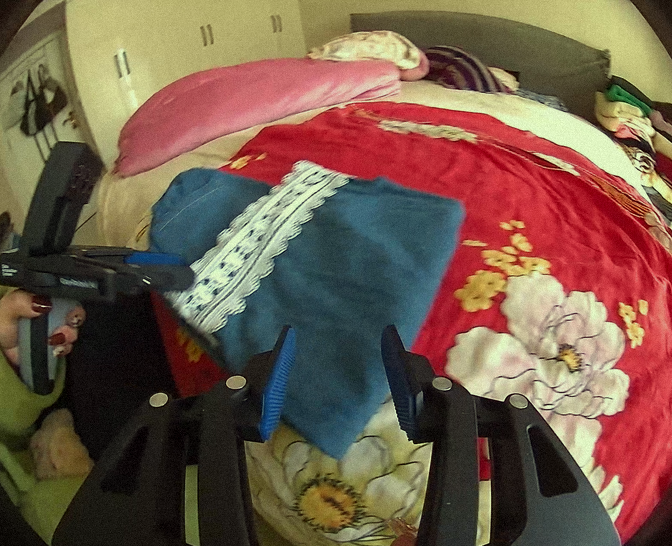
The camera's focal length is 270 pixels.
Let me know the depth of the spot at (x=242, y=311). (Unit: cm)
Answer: 18.8 cm
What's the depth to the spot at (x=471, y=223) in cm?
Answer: 24.0 cm
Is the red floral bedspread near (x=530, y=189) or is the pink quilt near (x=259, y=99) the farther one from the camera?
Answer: the pink quilt
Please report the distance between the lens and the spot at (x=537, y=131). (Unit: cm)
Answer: 51.7 cm
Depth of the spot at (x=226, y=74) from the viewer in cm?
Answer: 68.0 cm
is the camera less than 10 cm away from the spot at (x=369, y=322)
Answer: no
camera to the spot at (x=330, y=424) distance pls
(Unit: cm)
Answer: 13.0 cm
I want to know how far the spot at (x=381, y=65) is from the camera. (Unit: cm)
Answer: 81.0 cm
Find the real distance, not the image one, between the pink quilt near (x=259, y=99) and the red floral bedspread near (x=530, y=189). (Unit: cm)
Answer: 72.7 cm
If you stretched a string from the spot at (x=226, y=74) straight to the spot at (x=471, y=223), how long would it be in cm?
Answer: 94.2 cm
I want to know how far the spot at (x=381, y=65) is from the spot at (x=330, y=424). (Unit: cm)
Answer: 115.5 cm
